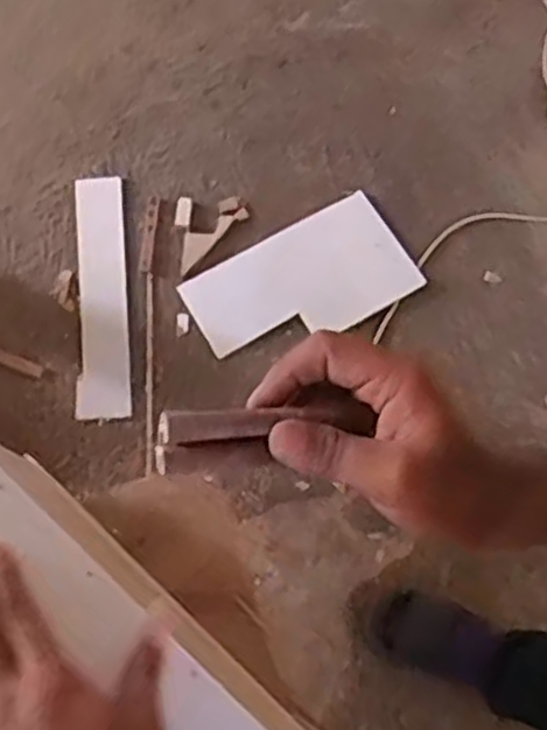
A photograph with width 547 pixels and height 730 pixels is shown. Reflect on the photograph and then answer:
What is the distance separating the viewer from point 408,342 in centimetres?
147.4

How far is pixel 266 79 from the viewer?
1638 mm

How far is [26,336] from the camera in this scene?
58.69 inches

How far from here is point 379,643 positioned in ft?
4.192

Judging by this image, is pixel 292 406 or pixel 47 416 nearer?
pixel 292 406

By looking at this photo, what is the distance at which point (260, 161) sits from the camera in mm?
1586

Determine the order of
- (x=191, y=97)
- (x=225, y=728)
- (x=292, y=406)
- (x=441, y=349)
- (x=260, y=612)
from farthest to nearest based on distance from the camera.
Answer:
(x=191, y=97) → (x=441, y=349) → (x=260, y=612) → (x=225, y=728) → (x=292, y=406)

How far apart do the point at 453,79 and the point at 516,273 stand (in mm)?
425

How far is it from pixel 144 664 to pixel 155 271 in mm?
1106

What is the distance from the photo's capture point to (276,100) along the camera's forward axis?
5.383 ft

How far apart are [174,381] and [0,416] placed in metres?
0.304

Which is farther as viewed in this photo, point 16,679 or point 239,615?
point 239,615

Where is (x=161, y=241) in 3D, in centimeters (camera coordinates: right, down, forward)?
(-20.7, -22.8, 150.1)

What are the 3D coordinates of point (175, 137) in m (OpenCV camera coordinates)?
(-0.192, -0.445, 1.565)

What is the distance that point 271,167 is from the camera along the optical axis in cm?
159.2

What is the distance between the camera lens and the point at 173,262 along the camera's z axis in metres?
1.498

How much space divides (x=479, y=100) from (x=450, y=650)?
1.001 meters

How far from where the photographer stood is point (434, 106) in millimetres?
1577

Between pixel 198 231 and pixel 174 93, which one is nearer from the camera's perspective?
pixel 198 231

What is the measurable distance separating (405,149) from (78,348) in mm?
734

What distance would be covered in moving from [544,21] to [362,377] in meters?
1.552

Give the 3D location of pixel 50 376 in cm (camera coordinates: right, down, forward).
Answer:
(-39.1, 1.7, 146.0)

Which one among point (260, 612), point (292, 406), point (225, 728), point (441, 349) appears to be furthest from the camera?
point (441, 349)
